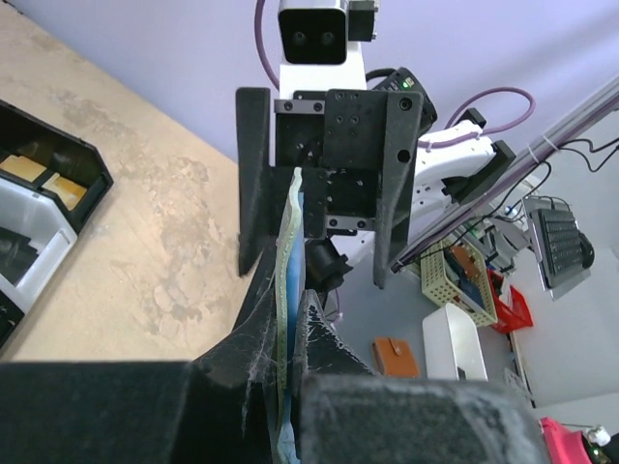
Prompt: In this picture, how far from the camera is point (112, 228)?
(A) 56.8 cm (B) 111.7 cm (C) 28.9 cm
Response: (A)

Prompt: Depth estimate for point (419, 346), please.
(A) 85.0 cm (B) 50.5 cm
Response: (A)

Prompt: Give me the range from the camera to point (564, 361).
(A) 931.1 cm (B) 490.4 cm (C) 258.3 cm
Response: (C)

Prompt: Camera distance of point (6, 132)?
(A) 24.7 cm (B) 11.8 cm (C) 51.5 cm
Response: (C)

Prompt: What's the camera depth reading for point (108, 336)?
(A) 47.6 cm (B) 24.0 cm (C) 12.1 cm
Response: (A)

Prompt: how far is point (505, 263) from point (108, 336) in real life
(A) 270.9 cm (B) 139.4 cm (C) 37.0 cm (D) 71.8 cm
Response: (B)

